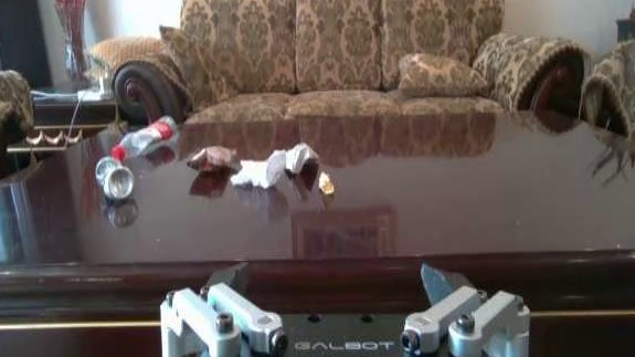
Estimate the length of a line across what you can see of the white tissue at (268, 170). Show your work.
Actual span ≈ 20.9 cm
Edge pixels: (231, 181), (317, 156)
Span in the image = sqrt((317 - 231)^2 + (181 - 156)^2) = 90 px
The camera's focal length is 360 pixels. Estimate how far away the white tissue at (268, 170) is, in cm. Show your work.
Depth = focal length * actual span / span in the image = 360 * 20.9 / 90 = 83.6 cm
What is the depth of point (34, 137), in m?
1.93
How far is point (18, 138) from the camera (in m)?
1.37
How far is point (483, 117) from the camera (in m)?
1.29
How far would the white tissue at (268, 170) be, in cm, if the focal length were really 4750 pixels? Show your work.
Depth = focal length * actual span / span in the image = 4750 * 20.9 / 90 = 1103.1 cm
